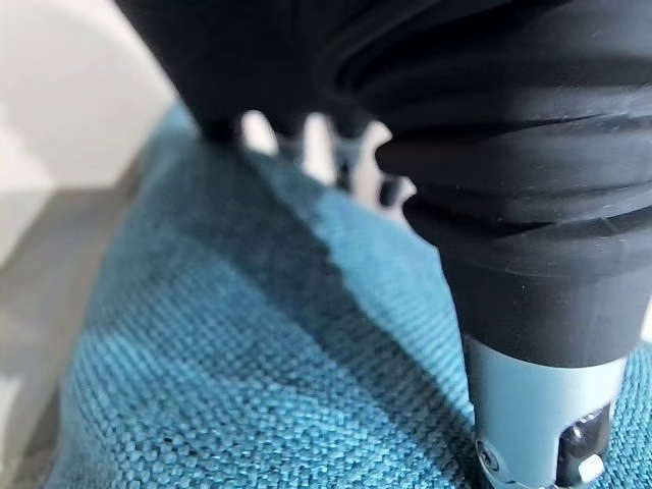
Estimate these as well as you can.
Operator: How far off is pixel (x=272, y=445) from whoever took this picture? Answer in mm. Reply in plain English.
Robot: Looking through the camera, pixel (x=272, y=445) is about 71 millimeters away.
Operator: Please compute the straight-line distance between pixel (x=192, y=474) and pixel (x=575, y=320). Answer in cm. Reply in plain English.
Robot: The vector from pixel (x=192, y=474) to pixel (x=575, y=320) has a length of 8.2 centimeters.
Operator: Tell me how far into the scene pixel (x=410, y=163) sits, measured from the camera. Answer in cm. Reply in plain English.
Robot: In this image, the depth of pixel (x=410, y=163) is roughly 6.6 centimeters.
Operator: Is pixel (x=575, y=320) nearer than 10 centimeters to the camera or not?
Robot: Yes.
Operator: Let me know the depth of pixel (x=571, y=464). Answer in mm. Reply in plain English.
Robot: The distance between the lens and pixel (x=571, y=464) is 70 millimeters.
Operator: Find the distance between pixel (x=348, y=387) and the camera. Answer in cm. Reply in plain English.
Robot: The distance from the camera to pixel (x=348, y=387) is 7.9 centimeters.
